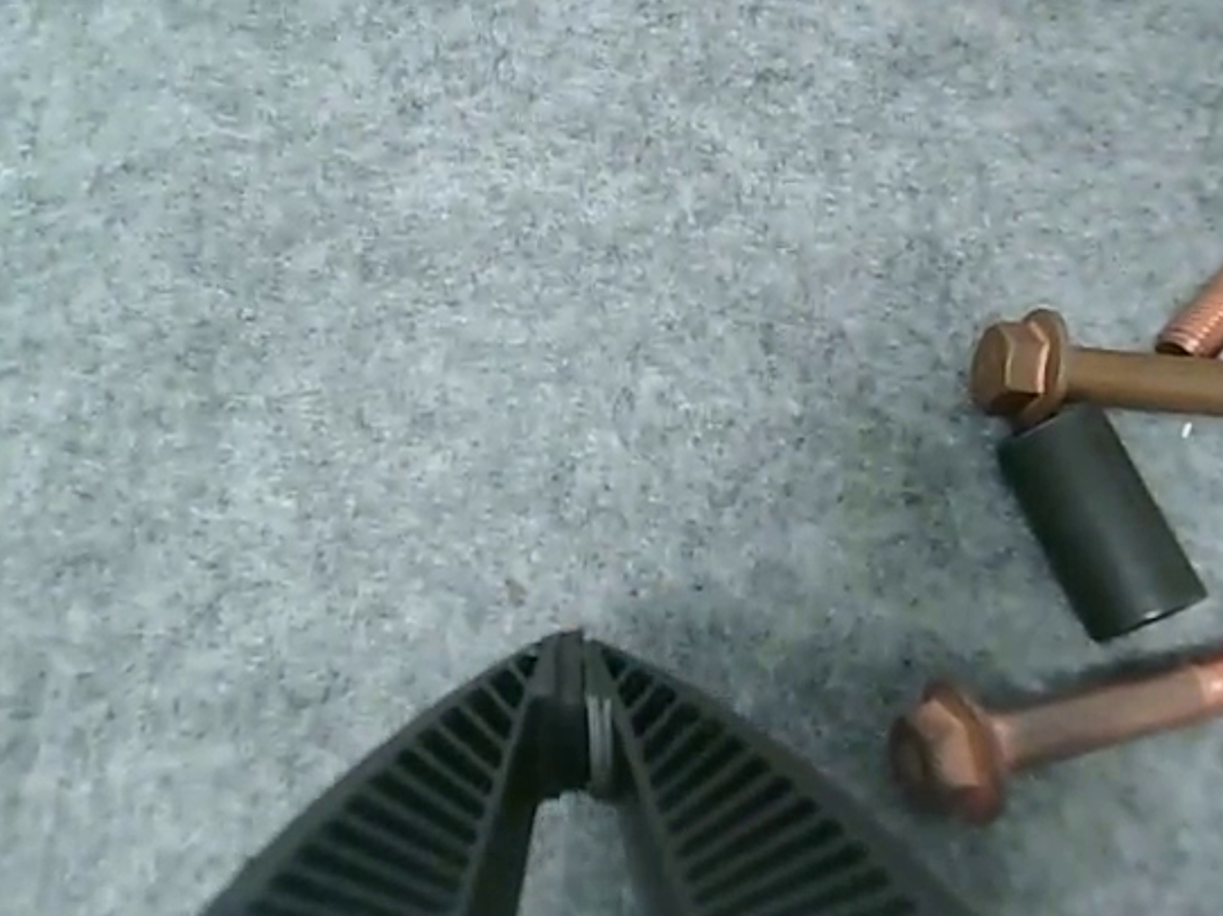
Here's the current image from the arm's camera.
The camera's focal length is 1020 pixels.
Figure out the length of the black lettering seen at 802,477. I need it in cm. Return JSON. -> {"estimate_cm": null}
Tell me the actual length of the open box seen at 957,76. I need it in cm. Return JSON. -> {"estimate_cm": null}
